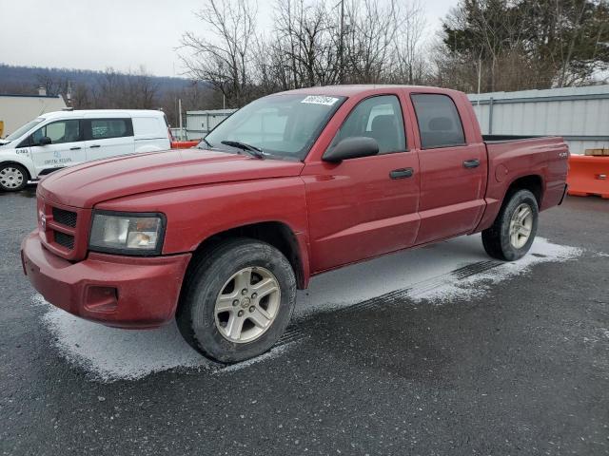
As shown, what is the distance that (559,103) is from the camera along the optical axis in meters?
13.0

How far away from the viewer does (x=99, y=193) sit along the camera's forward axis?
2787 millimetres

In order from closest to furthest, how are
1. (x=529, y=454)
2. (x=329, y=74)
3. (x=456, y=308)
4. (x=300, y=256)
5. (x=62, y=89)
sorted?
(x=529, y=454)
(x=300, y=256)
(x=456, y=308)
(x=329, y=74)
(x=62, y=89)

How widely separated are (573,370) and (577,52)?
25.4 m

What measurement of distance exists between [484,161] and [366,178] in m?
1.65

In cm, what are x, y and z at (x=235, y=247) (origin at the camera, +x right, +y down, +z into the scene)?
(-42, 12, 306)

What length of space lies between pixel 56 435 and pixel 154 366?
0.76 meters

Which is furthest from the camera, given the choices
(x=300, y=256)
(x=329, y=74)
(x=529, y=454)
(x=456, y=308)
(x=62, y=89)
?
(x=62, y=89)

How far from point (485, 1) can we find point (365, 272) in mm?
26862

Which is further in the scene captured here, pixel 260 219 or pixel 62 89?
pixel 62 89

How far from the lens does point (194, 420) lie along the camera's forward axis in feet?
8.62

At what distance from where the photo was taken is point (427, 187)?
4.22 m

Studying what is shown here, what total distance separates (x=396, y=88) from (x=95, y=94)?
56.2 meters

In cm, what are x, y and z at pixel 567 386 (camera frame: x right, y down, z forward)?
(154, 93, 294)

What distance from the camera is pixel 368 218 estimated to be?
12.5 ft

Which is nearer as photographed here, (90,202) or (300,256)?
(90,202)

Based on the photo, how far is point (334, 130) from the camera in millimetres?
3629

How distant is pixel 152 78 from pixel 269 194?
201ft

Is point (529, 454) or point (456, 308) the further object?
point (456, 308)

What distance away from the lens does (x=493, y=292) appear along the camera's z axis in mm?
4500

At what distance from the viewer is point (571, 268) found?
5246mm

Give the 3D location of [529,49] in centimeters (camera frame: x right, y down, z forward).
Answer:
(1115, -884, 2494)

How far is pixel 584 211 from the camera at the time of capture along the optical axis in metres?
8.49
